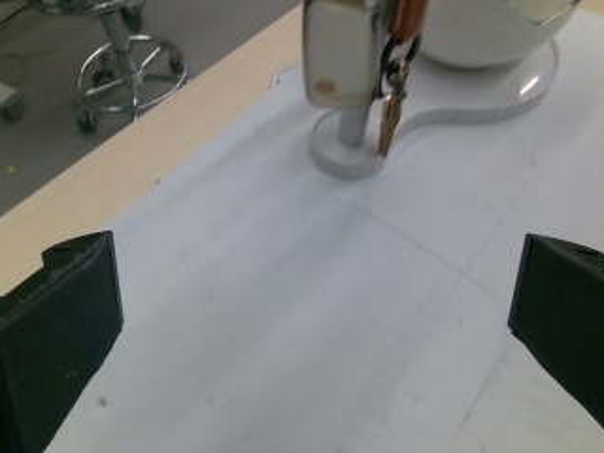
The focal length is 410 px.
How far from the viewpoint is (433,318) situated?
0.24m

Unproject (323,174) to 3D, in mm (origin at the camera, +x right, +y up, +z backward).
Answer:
(15, 37, -295)

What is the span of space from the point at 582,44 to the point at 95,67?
4.146 ft

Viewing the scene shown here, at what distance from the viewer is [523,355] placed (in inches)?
9.07

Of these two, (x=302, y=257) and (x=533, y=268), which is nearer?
(x=533, y=268)

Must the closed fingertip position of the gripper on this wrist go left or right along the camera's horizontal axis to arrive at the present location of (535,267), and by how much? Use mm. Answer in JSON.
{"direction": "right", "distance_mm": 49}

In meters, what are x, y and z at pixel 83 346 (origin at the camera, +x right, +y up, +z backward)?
(-0.041, -0.022, -0.073)

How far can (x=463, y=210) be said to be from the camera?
0.28 metres

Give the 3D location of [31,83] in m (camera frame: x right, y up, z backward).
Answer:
(-0.907, 0.478, -1.294)

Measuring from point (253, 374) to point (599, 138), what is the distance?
0.30m

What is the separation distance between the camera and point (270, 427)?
20.6 centimetres

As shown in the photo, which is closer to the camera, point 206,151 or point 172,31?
point 206,151

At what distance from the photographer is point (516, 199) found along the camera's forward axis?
0.946 ft

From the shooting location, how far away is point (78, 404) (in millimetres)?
207

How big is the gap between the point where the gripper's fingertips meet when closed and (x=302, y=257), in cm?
14.6

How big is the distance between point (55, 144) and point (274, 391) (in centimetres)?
122.4

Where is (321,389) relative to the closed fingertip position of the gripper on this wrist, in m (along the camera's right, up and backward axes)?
(0.008, -0.080, -0.104)

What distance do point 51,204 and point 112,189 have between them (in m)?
0.05

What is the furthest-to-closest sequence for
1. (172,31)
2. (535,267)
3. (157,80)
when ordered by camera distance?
(172,31)
(157,80)
(535,267)

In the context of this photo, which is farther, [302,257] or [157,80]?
[157,80]

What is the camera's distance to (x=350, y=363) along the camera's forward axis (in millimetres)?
225

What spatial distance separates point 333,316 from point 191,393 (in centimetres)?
8.9

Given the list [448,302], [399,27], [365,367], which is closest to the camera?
[399,27]

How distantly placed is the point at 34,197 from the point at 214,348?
19.6cm

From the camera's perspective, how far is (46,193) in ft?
0.99

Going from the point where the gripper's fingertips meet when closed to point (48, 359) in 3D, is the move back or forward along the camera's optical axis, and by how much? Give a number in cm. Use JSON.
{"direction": "back", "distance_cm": 5.1}

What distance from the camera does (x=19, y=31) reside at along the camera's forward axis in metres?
1.45
